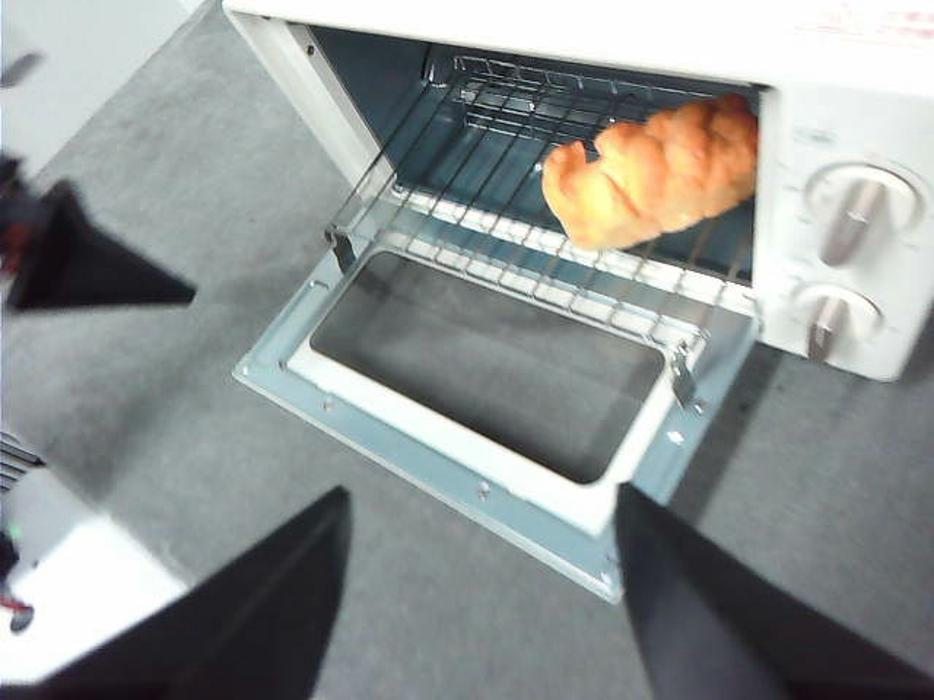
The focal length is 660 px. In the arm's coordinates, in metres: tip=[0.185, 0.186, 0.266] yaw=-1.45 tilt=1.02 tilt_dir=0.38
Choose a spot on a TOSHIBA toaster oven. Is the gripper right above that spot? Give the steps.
TOSHIBA toaster oven: at (523, 372)
Spot straight below the gripper: (671, 685)
Offset right in the image ≈ -0.064 m
Offset up in the image ≈ 0.181 m
Image right, in the arm's axes = (cos(yaw), sin(yaw)) = (cos(-1.45), sin(-1.45)) = (0.121, -0.993)
Image up, in the arm's axes = (-sin(yaw), cos(yaw)) = (0.993, 0.121)
Move = offset right × image right + offset up × image up = -0.064 × (0.121, -0.993) + 0.181 × (0.993, 0.121) = (0.172, 0.085) m
Target = tip + move = (0.185, 0.186) + (0.172, 0.085) = (0.357, 0.271) m
Distance to move = √(0.172² + 0.085²) = 0.192 m
Lined up (within 0.02 m)? 0.192 ≥ 0.02, so no
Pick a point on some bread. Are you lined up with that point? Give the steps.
Bread: at (673, 171)
Spot straight below the gripper: (671, 685)
Offset right in the image ≈ 0.050 m
Offset up in the image ≈ 0.202 m
Image right, in the arm's axes = (cos(yaw), sin(yaw)) = (cos(-1.45), sin(-1.45)) = (0.121, -0.993)
Image up, in the arm's axes = (-sin(yaw), cos(yaw)) = (0.993, 0.121)
Move = offset right × image right + offset up × image up = 0.050 × (0.121, -0.993) + 0.202 × (0.993, 0.121) = (0.207, -0.025) m
Target = tip + move = (0.185, 0.186) + (0.207, -0.025) = (0.392, 0.161) m
Distance to move = √(0.207² + (-0.025)²) = 0.209 m
Lined up (within 0.02 m)? 0.209 ≥ 0.02, so no
